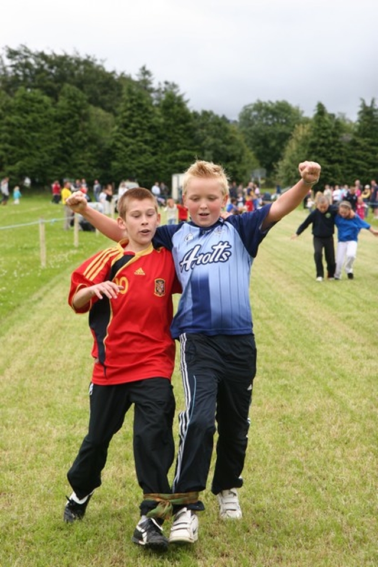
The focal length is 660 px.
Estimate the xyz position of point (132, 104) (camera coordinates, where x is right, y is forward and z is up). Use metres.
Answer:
(-6.66, 77.38, 20.97)

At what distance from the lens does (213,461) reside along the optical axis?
4.96 meters

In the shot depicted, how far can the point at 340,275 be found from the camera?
15.7 m

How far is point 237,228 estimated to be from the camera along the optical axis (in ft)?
12.8

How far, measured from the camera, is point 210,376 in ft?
12.0

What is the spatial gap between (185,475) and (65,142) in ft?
231

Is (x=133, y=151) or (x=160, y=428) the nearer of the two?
(x=160, y=428)

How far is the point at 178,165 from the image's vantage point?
250 feet

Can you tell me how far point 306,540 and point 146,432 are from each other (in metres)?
1.11

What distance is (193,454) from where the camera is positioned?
3498mm

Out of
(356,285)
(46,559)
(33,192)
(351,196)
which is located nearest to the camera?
(46,559)

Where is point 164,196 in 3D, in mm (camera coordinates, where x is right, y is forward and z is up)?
(-2210, 59719, 7828)

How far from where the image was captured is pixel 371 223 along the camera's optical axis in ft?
112

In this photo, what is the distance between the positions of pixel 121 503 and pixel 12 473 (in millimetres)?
916

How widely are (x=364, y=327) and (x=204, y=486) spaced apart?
23.2ft

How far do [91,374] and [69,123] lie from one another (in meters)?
68.2

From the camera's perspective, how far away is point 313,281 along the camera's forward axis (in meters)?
15.2

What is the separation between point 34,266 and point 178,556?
13.9 m

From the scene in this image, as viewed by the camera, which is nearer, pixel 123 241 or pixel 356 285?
pixel 123 241

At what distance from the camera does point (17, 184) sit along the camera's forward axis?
6594 centimetres

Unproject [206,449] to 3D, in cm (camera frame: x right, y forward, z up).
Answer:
(9, 352, -88)

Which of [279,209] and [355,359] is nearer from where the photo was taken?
[279,209]

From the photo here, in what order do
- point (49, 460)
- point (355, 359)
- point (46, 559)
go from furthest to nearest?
point (355, 359)
point (49, 460)
point (46, 559)
